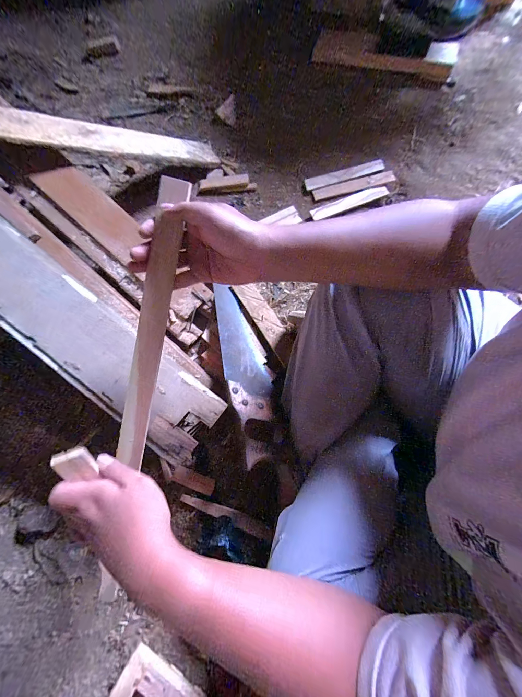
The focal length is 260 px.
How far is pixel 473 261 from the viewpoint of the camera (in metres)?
0.299

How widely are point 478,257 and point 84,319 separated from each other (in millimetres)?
582

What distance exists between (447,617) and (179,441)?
15.34 inches

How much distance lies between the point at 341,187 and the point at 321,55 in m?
0.304

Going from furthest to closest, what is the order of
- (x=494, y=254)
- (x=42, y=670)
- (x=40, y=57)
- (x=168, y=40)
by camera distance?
(x=40, y=57) → (x=168, y=40) → (x=42, y=670) → (x=494, y=254)

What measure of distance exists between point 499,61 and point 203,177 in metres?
0.923

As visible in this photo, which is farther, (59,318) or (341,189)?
(341,189)

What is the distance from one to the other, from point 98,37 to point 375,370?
1.186 m

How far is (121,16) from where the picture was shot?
0.695 meters

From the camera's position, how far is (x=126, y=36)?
2.418 ft

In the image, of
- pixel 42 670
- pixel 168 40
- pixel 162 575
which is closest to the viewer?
pixel 162 575

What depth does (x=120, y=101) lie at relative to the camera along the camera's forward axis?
821 millimetres

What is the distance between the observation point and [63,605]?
0.518m

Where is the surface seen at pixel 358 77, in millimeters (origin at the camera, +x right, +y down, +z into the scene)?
(277, -769, 743)

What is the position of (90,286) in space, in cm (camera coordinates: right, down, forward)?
(-34.8, -12.6, 53.4)

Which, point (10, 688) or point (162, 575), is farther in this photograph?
point (10, 688)

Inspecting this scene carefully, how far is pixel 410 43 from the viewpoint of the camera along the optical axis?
0.913 meters

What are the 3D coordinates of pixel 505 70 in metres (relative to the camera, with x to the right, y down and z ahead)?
(0.709, -0.806, 0.758)

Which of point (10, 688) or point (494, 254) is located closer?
point (494, 254)

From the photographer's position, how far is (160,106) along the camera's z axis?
0.791 meters

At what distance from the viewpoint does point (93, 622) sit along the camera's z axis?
20.19 inches

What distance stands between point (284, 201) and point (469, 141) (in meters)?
0.513

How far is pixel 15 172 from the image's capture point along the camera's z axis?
1.838 ft
